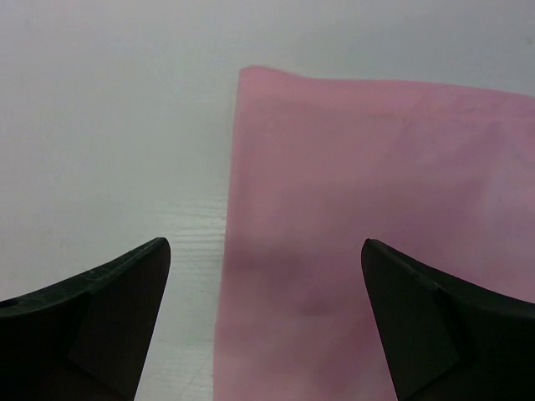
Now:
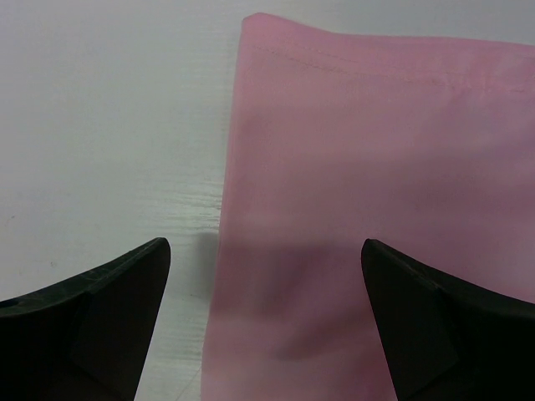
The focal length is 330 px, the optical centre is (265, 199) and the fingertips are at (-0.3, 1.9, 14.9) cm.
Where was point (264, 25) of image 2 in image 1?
[258, 74]
